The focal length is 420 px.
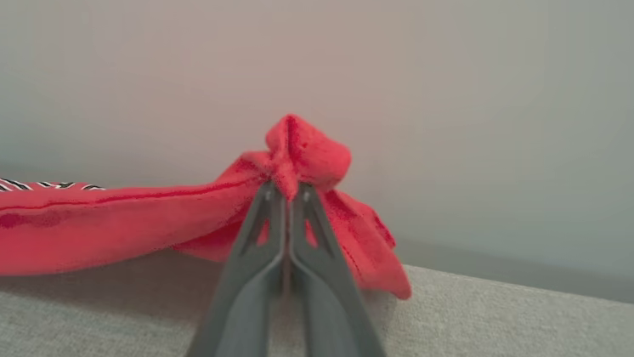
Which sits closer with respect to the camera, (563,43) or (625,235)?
(563,43)

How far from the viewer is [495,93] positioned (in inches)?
10.73

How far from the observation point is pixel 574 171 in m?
0.296

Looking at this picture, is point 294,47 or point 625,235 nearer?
point 294,47

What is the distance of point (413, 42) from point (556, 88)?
0.089 metres

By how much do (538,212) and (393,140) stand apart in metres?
0.120

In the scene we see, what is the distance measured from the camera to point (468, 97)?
27.7 centimetres

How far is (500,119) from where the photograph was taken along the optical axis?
284mm

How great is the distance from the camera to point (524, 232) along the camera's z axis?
34.3 cm

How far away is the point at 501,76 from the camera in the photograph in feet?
0.867

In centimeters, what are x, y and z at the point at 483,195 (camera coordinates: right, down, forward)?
(12.3, 1.2, 32.7)

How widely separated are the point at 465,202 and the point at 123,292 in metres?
0.255

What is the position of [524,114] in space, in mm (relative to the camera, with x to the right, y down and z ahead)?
(131, -41, 278)

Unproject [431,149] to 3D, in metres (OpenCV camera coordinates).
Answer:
(0.081, -0.021, 0.311)

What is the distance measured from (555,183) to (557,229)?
0.156 ft

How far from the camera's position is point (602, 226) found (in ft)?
1.056

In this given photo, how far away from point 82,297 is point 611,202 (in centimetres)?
33.1

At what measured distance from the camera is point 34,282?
17.2 cm

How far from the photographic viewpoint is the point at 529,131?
28.6 centimetres

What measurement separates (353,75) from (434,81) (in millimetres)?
52
